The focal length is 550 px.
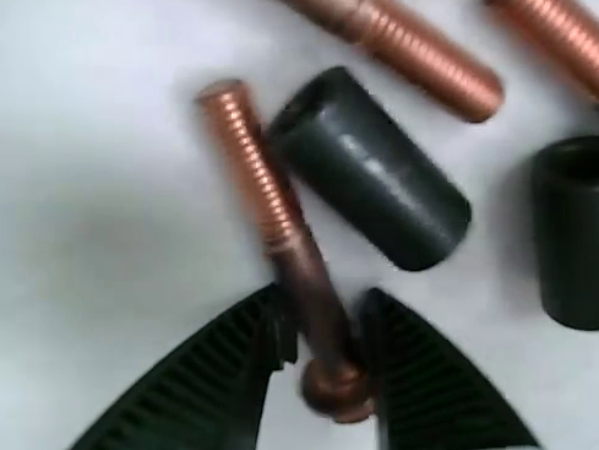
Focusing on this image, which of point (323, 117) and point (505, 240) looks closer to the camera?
point (323, 117)

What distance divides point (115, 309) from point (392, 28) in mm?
92

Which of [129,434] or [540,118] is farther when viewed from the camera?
[540,118]

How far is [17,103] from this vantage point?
0.369 feet

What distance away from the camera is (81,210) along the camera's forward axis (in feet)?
0.41

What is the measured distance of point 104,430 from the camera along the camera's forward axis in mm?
89

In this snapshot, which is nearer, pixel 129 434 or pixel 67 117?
pixel 129 434

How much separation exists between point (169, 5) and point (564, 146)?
0.08 metres

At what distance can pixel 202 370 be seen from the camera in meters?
0.10

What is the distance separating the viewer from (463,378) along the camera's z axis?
0.10 metres

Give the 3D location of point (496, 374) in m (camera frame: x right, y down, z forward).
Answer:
(0.054, 0.041, 0.149)

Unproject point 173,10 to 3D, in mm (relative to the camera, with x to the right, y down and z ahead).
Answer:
(-23, -39, 103)

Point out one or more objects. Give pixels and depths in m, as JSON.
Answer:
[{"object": "bolt", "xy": [250, 162], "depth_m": 0.113}, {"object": "loose sleeve", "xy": [372, 167], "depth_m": 0.106}]

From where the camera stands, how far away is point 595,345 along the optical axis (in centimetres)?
14.3

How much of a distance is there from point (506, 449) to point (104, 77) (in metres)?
0.10

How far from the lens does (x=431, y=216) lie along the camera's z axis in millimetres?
113

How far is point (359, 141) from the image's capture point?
104 mm

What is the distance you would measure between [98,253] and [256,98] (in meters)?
0.05
